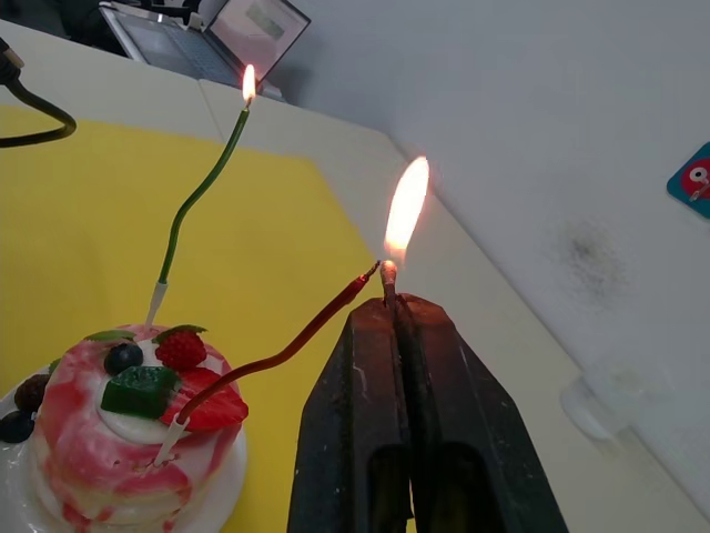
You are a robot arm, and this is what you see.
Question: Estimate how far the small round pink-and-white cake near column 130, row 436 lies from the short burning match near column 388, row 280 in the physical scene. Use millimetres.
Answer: 133

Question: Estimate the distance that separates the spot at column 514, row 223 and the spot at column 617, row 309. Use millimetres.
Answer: 193

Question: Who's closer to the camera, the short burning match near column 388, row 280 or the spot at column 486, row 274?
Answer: short burning match near column 388, row 280

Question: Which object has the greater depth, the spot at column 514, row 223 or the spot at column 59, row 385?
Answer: spot at column 514, row 223

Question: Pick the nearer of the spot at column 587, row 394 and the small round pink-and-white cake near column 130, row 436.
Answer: small round pink-and-white cake near column 130, row 436

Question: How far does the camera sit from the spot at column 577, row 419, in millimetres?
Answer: 479

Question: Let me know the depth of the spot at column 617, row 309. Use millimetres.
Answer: 558

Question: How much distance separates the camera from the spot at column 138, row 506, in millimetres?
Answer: 173

